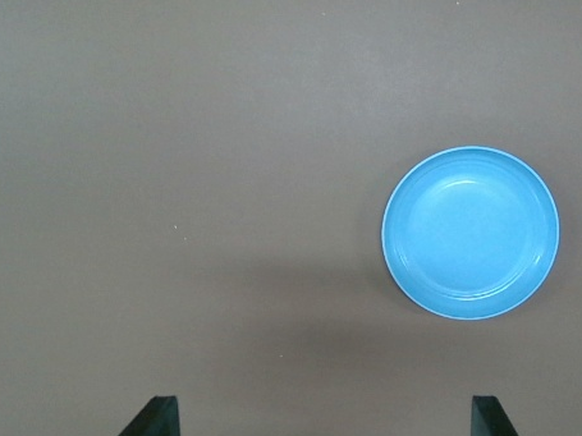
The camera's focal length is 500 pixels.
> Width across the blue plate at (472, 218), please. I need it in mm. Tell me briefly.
The blue plate at (472, 218): about 195 mm.
